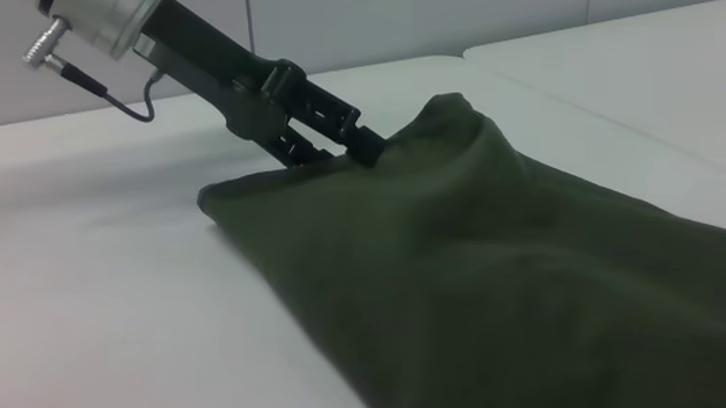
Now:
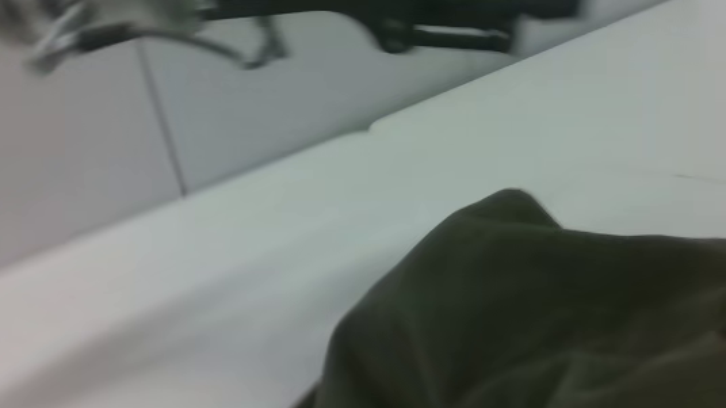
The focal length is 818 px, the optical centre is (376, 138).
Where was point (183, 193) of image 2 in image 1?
hidden
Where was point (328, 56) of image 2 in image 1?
out of view
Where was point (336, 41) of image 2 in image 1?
out of view
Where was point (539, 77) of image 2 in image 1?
[665, 36]
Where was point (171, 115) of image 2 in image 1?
out of view
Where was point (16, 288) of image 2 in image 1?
[67, 126]
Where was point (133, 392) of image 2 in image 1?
[150, 283]
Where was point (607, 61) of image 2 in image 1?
out of view
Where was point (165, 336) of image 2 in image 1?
[199, 228]
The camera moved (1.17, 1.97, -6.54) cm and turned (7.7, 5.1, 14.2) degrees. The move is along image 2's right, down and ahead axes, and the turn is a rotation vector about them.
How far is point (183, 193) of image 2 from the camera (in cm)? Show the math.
Match in image 1: hidden, so can't triangulate
Estimated depth ≈ 82.9 cm
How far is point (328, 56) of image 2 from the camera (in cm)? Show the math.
Match in image 1: out of view, so can't triangulate
Estimated depth ≈ 91.1 cm
